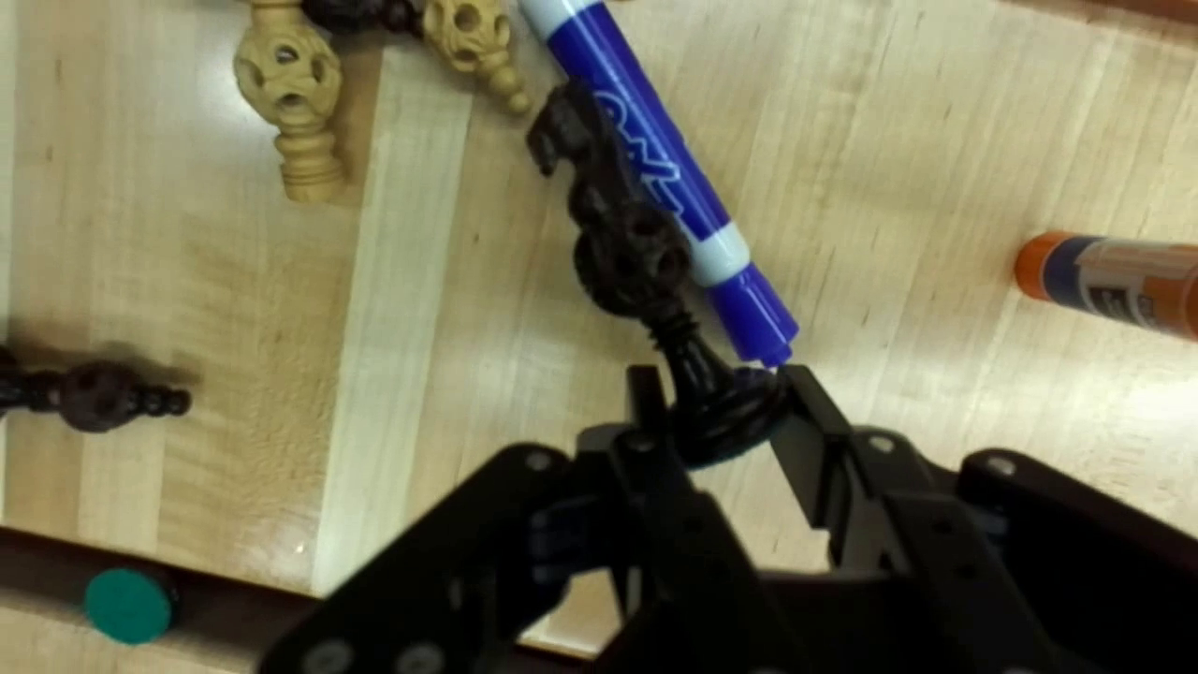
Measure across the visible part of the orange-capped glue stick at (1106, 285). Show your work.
Real span: about 1.8 cm
Edges: (1104, 316), (1111, 238)
Apparent span = sqrt((1111 - 1104)^2 + (316 - 238)^2) = 78 px
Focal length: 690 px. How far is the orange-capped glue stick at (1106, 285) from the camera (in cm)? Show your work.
Depth = focal length * real span / apparent span = 690 * 1.8 / 78 = 15.9 cm
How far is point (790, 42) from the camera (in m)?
0.18
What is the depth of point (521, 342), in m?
0.20
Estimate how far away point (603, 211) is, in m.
0.15
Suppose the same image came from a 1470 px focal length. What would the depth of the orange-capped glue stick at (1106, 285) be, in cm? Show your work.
Depth = focal length * real span / apparent span = 1470 * 1.8 / 78 = 33.9 cm
